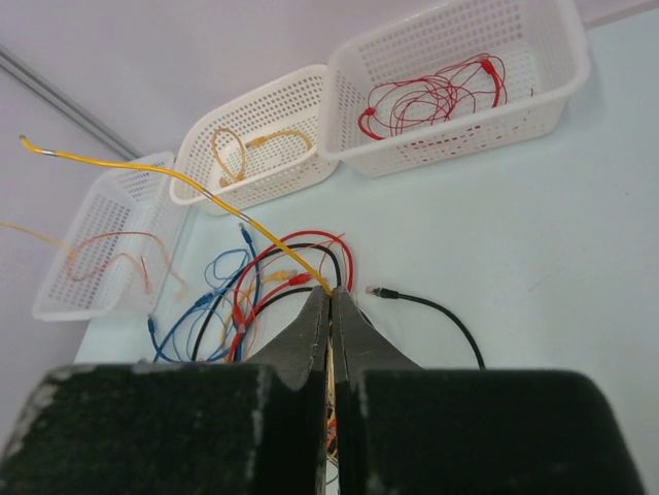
* **depth reading for pixel (497, 160) (centimeters):** 55.1
* **pixel (164, 71) observed depth (centimeters):** 78.5
* **pixel (335, 118) camera depth (centimeters):** 62.6
* **pixel (129, 132) camera range (centimeters):** 95.2
* **camera depth of pixel (346, 25) (centimeters):** 66.1
* **measured depth of pixel (379, 353) (centimeters):** 8.5
* **pixel (619, 142) z distance from camera (centimeters):** 48.3
